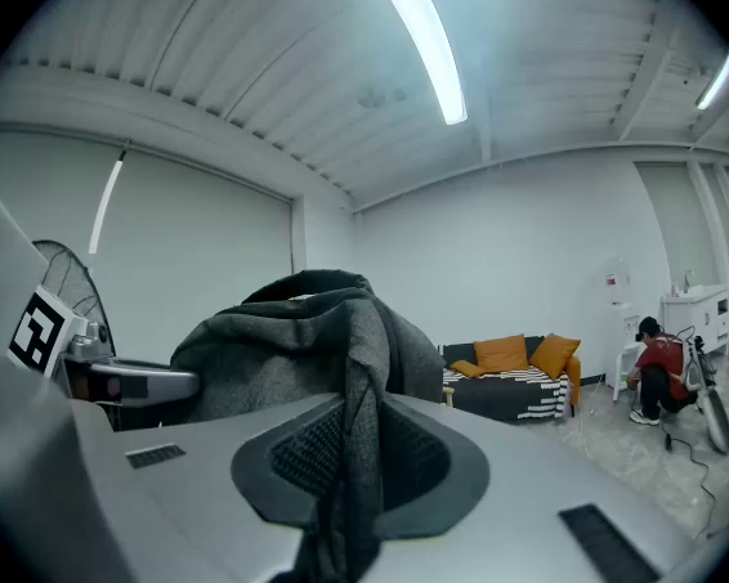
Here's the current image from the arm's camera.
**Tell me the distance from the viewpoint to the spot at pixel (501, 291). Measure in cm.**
225.6 cm.

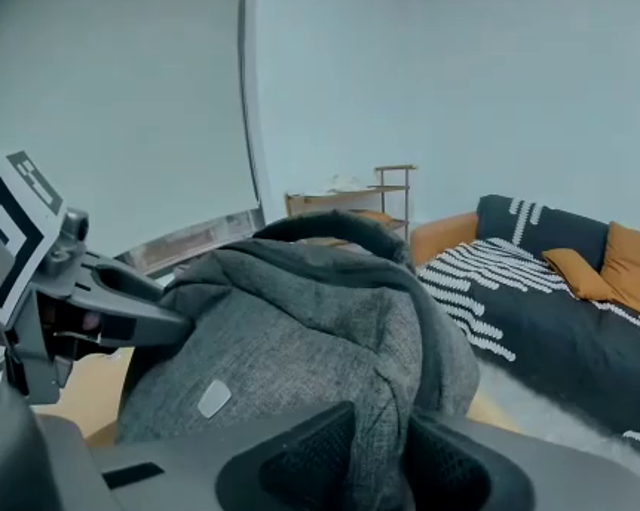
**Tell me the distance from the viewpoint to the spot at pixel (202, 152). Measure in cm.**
138.5 cm.

